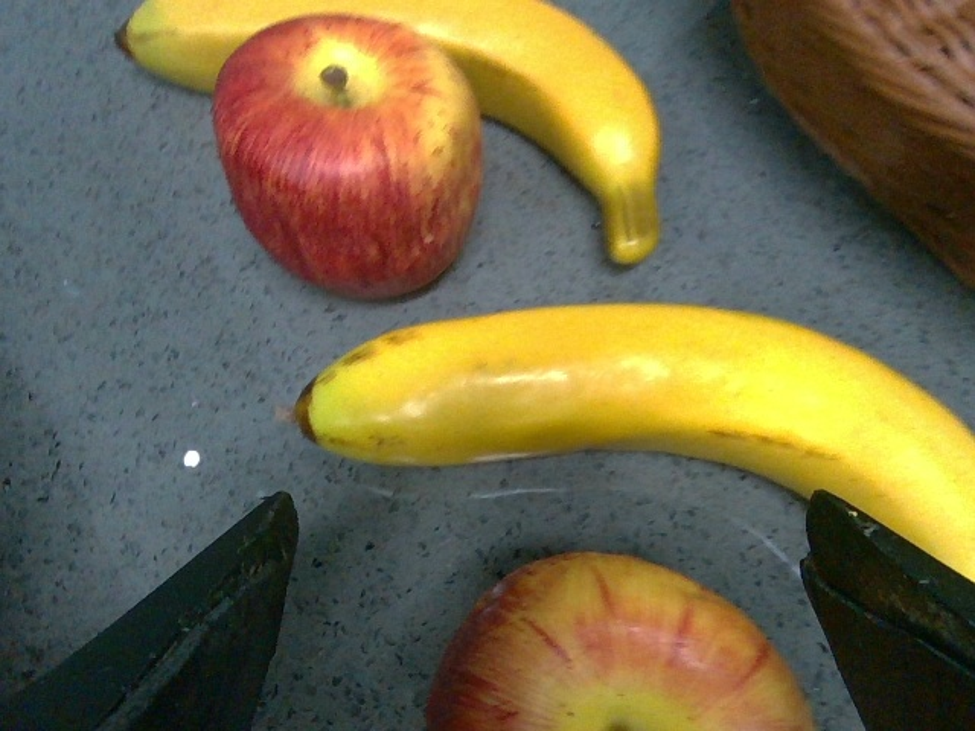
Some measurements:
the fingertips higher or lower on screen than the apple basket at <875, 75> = lower
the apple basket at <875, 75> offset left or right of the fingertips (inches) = 4.1 right
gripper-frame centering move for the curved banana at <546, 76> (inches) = 0.4 right, 2.2 up
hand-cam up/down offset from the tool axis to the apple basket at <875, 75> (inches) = 2.2 up
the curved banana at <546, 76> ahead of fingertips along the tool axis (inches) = 5.6
